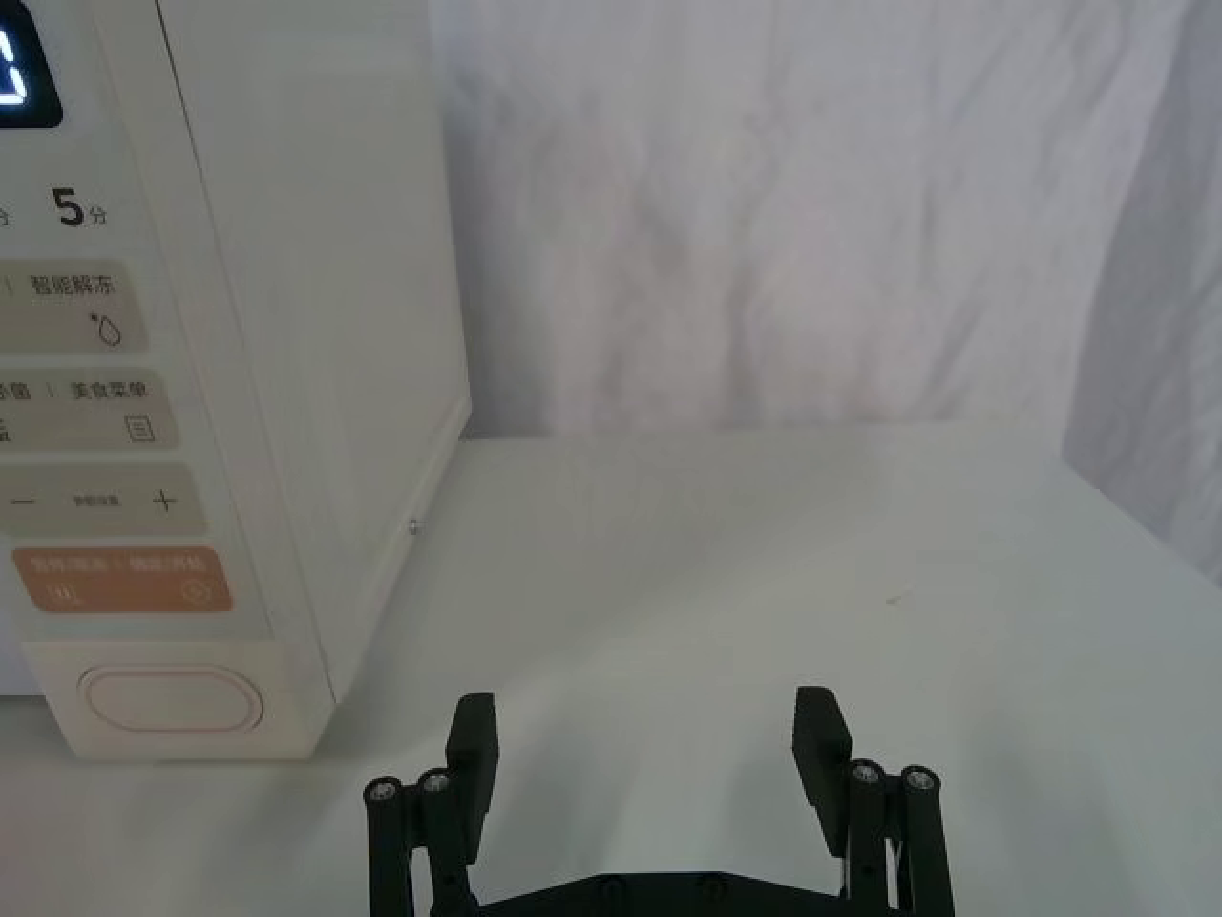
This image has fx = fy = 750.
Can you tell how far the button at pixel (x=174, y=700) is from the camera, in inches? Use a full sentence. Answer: The distance between the lens and the button at pixel (x=174, y=700) is 9.5 in.
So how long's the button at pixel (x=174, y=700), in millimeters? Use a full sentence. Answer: From one end to the other, the button at pixel (x=174, y=700) is roughly 56 mm.
